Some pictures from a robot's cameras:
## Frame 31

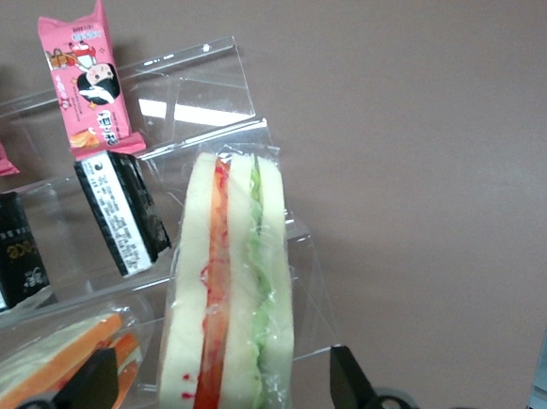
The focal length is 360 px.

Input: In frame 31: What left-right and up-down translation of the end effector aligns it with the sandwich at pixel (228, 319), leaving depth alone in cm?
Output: 0.1 cm to the right / 1.9 cm up
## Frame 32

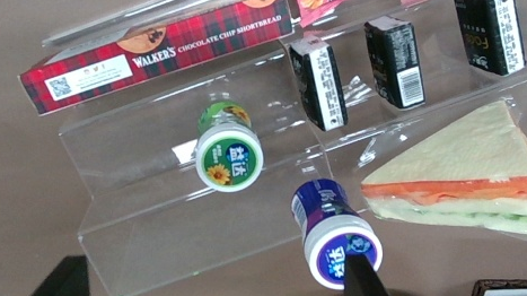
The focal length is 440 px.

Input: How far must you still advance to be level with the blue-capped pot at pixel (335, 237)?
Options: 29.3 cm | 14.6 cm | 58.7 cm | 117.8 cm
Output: 14.6 cm
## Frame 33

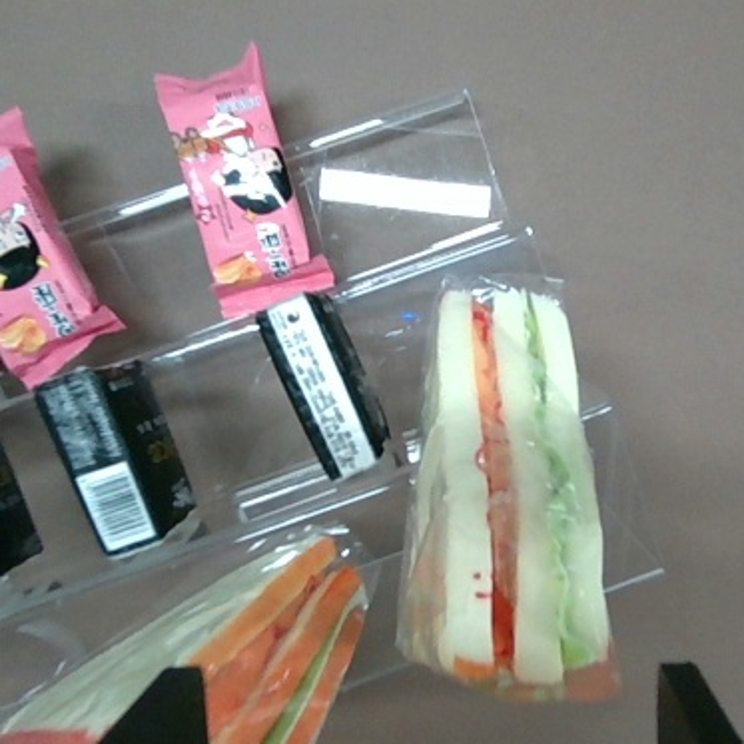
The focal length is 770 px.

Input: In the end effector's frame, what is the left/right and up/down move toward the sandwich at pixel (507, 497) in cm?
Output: 1.5 cm to the right / 1.6 cm up
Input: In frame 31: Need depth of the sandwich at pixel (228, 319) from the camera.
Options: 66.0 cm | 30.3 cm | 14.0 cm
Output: 14.0 cm
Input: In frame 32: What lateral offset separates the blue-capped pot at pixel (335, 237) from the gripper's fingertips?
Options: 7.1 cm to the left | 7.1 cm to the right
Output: 7.1 cm to the right
